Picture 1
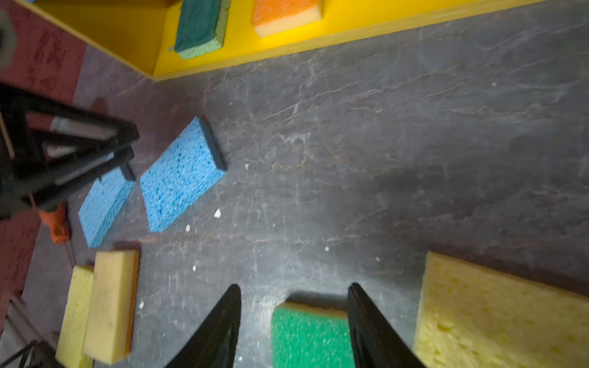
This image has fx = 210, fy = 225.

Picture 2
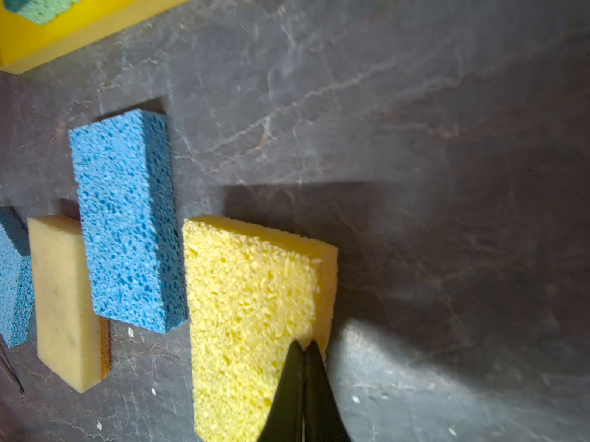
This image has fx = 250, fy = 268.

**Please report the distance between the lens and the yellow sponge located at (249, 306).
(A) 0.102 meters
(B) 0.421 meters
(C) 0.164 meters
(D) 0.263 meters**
(A) 0.102 meters

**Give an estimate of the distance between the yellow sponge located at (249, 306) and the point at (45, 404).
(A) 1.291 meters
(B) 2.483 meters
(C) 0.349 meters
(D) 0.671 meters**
(C) 0.349 meters

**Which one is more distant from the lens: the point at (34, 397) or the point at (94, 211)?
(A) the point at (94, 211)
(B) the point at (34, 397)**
(B) the point at (34, 397)

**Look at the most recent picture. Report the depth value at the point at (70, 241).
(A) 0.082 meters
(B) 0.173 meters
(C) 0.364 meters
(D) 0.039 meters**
(B) 0.173 meters

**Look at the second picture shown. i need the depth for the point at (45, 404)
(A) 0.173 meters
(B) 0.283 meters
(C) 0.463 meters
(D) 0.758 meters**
(B) 0.283 meters

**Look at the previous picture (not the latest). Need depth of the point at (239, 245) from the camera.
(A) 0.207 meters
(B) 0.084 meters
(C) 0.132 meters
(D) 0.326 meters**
(A) 0.207 meters

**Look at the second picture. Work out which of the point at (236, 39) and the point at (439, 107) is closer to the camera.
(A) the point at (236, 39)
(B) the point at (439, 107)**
(B) the point at (439, 107)

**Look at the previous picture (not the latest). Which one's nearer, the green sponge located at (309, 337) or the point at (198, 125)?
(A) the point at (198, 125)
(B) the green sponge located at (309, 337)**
(B) the green sponge located at (309, 337)

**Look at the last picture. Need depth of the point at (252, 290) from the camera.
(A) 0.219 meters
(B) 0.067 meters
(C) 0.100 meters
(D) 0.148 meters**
(C) 0.100 meters

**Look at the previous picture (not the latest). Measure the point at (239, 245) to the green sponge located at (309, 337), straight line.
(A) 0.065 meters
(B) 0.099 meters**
(B) 0.099 meters

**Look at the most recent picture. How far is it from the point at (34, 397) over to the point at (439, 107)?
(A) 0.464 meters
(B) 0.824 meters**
(A) 0.464 meters

